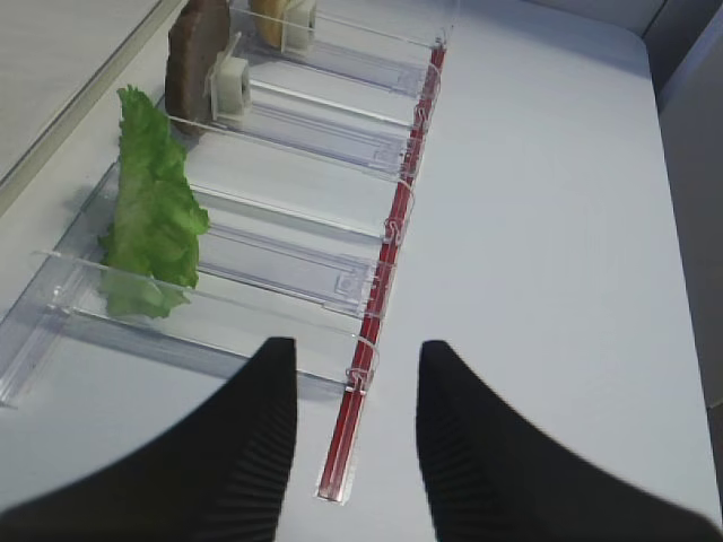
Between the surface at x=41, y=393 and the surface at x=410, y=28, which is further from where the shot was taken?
surface at x=410, y=28

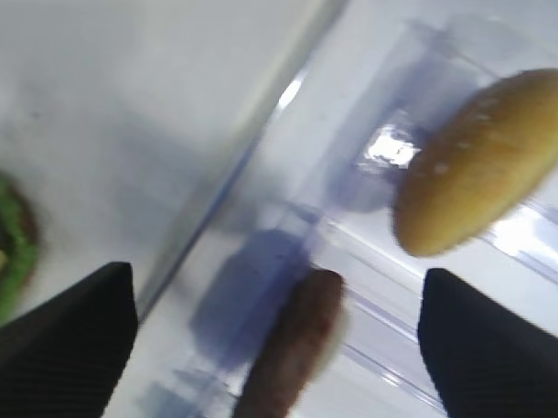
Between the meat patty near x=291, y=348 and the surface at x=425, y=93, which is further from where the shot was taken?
surface at x=425, y=93

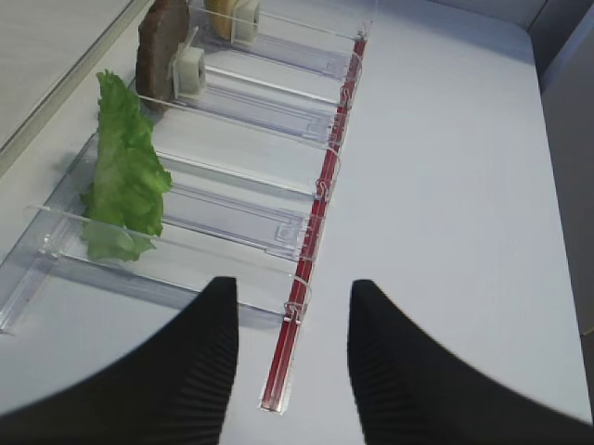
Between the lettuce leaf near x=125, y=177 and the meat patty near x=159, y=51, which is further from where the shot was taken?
meat patty

